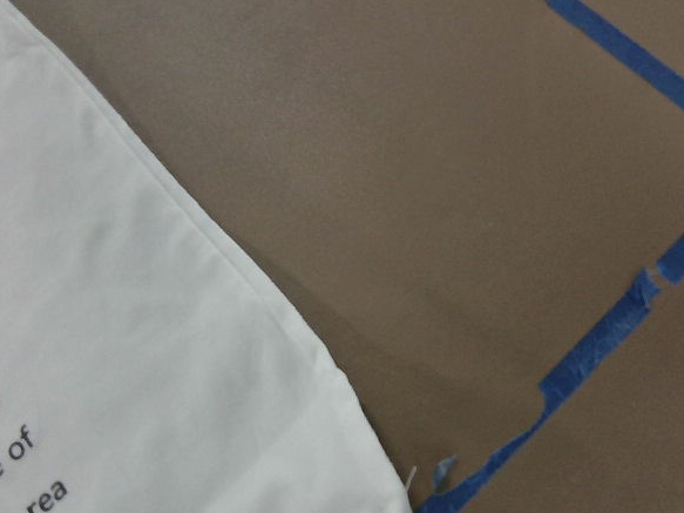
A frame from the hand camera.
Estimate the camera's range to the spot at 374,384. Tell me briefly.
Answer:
Its depth is about 19.4 centimetres.
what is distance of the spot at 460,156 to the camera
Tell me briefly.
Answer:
21.0 centimetres, roughly.
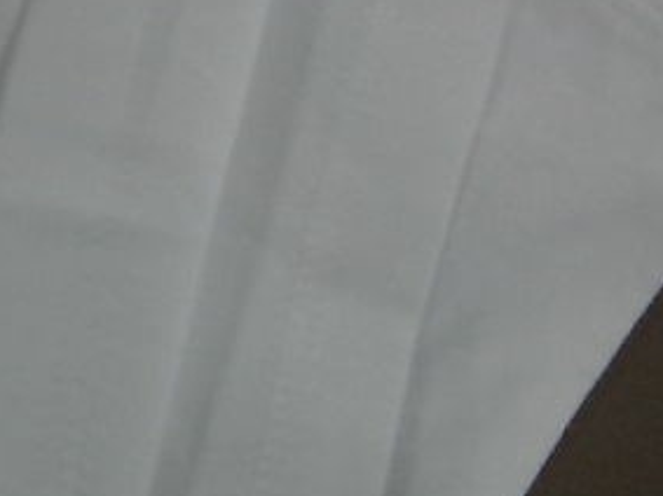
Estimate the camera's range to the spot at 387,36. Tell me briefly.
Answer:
Its depth is about 17.3 centimetres.
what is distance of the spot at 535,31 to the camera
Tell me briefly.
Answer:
18.6 centimetres, roughly.
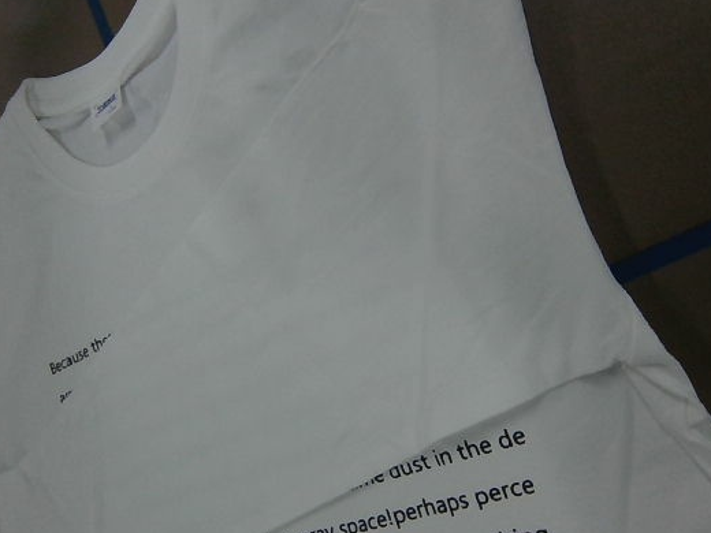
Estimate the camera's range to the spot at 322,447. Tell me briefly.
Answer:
Its depth is about 35.7 centimetres.
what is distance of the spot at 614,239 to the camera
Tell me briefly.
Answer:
28.1 centimetres, roughly.
